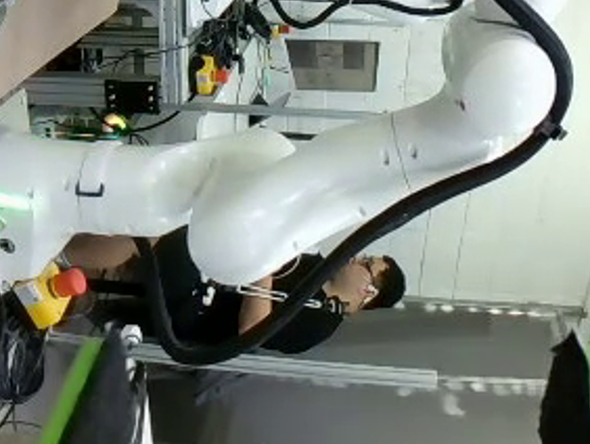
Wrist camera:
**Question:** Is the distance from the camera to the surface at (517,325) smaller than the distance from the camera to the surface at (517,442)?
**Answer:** No

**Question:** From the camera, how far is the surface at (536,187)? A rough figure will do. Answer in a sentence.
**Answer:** I'd say 13 feet.

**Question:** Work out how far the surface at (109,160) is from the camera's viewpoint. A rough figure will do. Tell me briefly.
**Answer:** Maybe 3 feet.

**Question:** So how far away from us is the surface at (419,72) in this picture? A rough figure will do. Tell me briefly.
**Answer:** Close to 13 feet.

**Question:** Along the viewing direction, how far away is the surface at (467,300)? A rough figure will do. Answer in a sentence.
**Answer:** It's about 15 feet away.

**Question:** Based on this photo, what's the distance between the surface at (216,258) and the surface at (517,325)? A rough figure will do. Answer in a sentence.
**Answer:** It comes to 12 feet.

